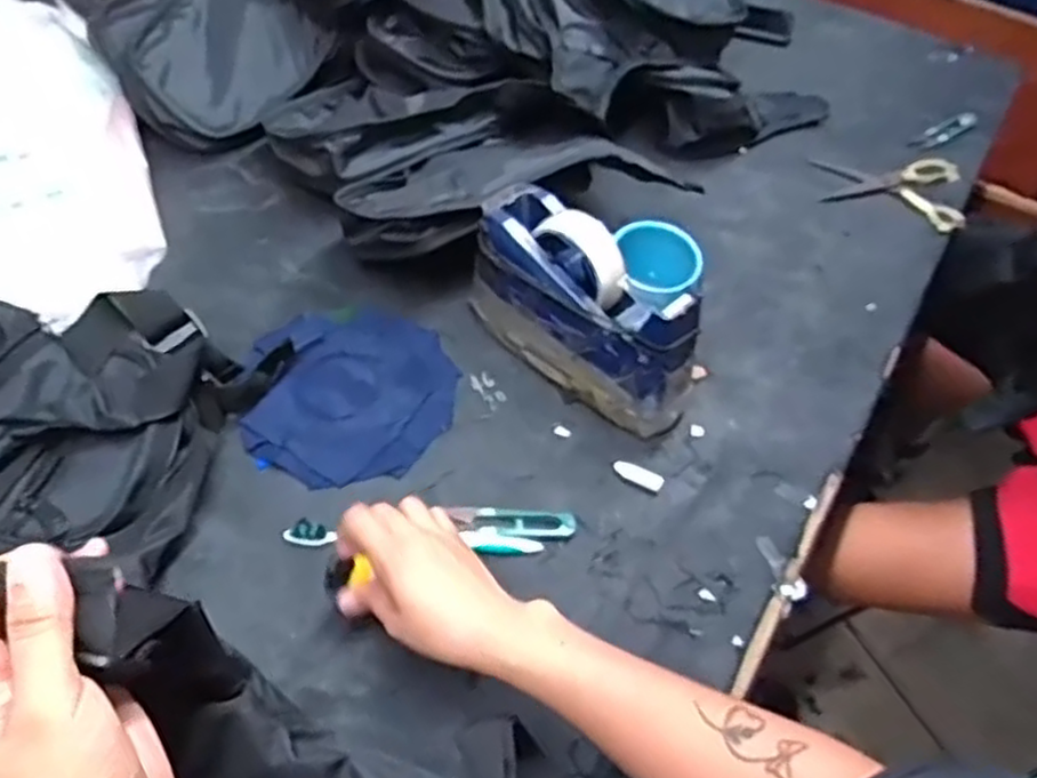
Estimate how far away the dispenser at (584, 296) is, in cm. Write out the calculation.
Edges: (479, 231), (691, 384)
True size ≈ 21.1 cm
Size in the image = √((691 - 479)² + (384 - 231)²) = 261 px
Focal length ≈ 810 px
Depth = focal length × true size / size in the image = 810 × 21.1 / 261 = 65.5 cm
